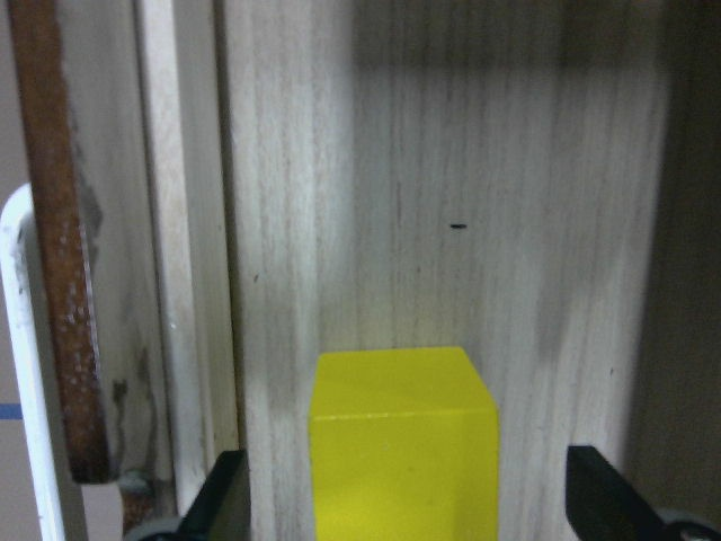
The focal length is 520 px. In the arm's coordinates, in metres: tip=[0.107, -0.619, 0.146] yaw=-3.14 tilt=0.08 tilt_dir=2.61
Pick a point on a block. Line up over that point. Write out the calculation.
Block: pixel (404, 445)
Spot straight below the gripper: (404, 459)
Gap right in the picture ≈ -0.003 m
Gap up in the picture ≈ 0.017 m
Picture right, in the arm's axes = (cos(yaw), sin(yaw)) = (cos(-3.14), sin(-3.14)) = (-1.000, -0.002)
Picture up, in the arm's axes = (-sin(yaw), cos(yaw)) = (0.002, -1.000)
Move = gap right · picture right + gap up · picture up = -0.003 · (-1.000, -0.002) + 0.017 · (0.002, -1.000) = (0.003, -0.017) m
Goal = tip + move = (0.107, -0.619) + (0.003, -0.017) = (0.110, -0.636) m
Length of the move = √(0.003² + (-0.017)²) = 0.017 m
Lined up to begin with (within 0.02 m)? 0.017 < 0.02, so yes
